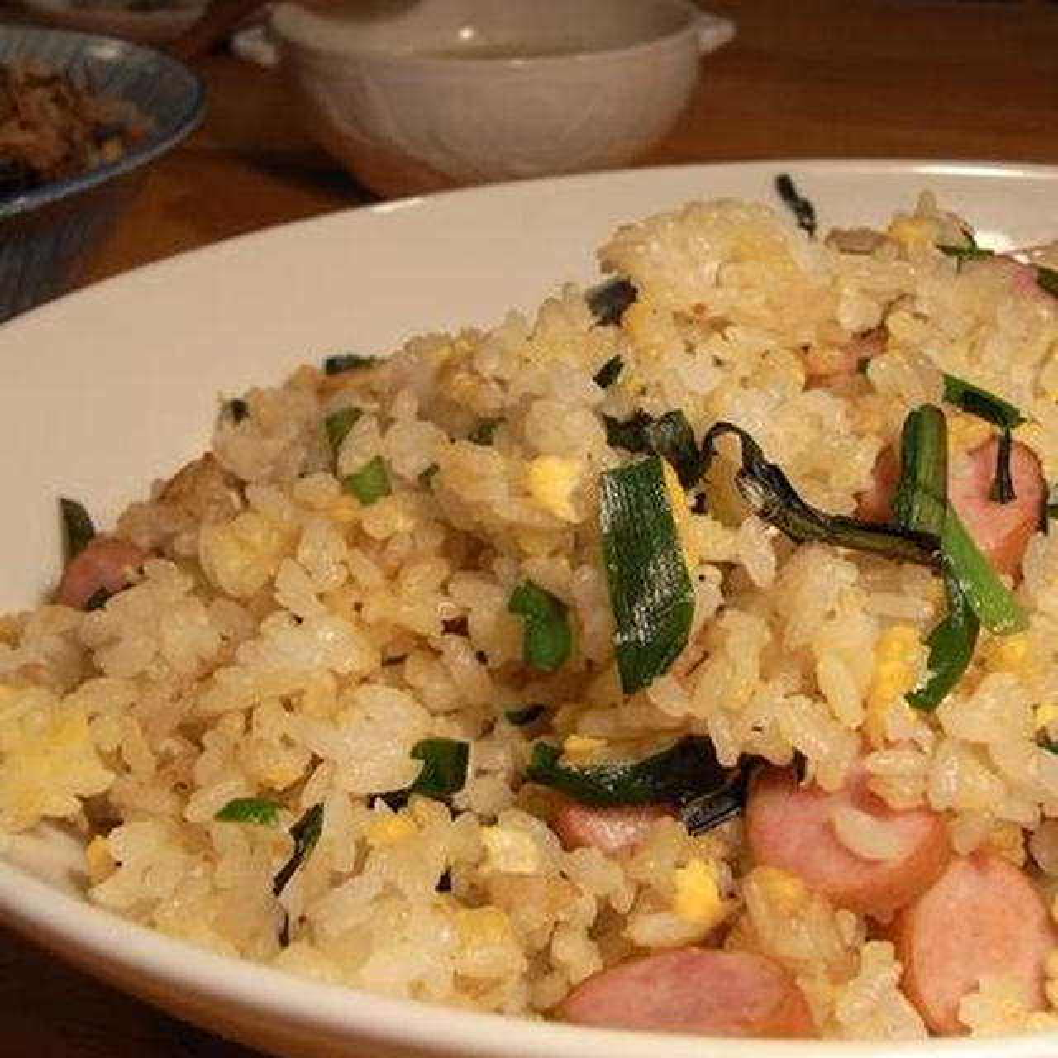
how long the sliced sausage at (693,997) is?
Answer: 2.4 centimeters.
how long the scrambled egg piece at (891,676) in real life
Answer: I make the scrambled egg piece at (891,676) about 1.4 centimeters.
